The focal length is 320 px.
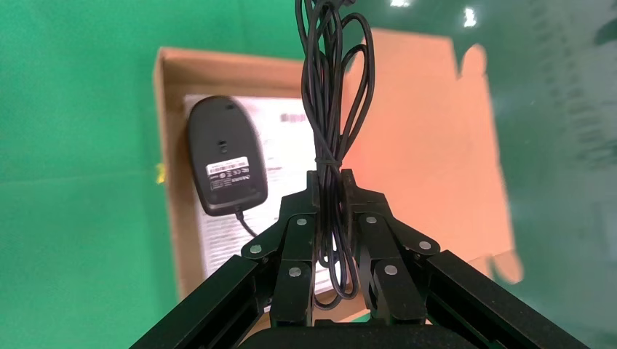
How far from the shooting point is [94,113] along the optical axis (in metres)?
0.263

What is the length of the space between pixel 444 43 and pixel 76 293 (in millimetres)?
463

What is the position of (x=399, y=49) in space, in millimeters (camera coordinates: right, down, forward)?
(102, -148, 363)

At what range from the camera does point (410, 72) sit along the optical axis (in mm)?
366

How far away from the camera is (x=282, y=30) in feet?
1.250

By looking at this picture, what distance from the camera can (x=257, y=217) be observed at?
0.322m

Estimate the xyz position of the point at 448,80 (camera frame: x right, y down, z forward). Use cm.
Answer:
(17.4, -12.4, 39.9)

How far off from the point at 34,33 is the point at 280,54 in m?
0.225

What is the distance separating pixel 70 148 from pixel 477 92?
461mm

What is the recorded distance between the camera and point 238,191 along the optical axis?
272mm

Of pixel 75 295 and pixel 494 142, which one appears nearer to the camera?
pixel 75 295

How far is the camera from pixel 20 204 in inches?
9.03

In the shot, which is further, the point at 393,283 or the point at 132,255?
the point at 132,255

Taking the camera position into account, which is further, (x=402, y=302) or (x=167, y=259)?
(x=167, y=259)

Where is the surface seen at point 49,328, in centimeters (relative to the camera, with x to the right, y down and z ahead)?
(-18.7, 10.8, 22.5)

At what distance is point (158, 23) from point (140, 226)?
0.636 feet

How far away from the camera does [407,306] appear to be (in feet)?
0.251

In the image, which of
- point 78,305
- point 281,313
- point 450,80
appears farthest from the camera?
point 450,80

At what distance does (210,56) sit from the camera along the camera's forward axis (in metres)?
0.273

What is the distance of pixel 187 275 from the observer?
27.0 centimetres

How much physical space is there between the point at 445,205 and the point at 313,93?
0.282 m

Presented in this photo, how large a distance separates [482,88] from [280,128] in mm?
290

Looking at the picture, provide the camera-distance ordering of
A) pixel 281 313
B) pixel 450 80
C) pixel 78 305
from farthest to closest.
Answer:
pixel 450 80 > pixel 78 305 > pixel 281 313
